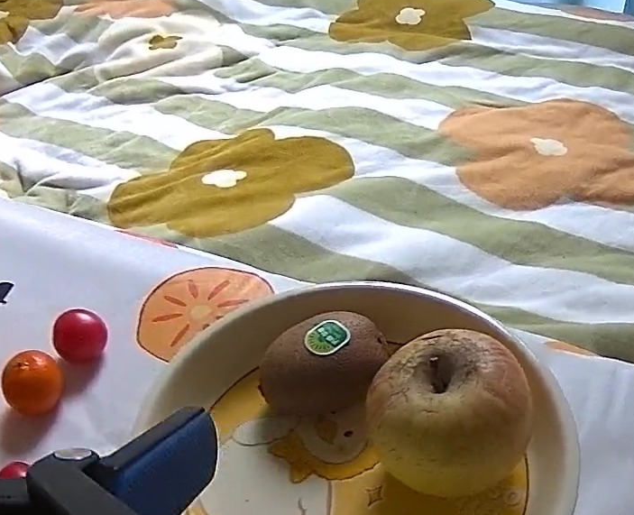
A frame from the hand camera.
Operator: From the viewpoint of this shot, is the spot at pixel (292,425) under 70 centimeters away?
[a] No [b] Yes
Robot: b
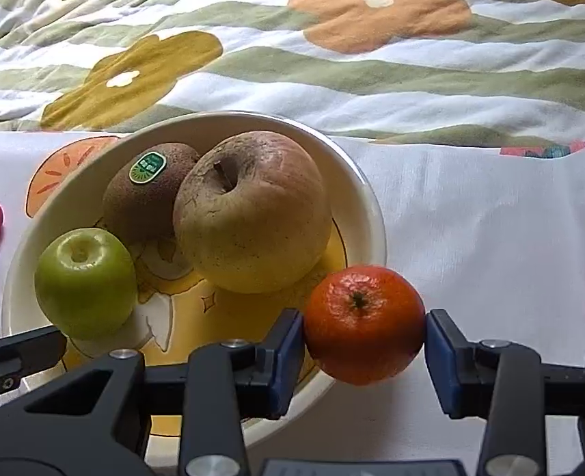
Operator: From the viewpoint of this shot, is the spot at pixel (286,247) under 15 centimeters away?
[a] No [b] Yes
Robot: a
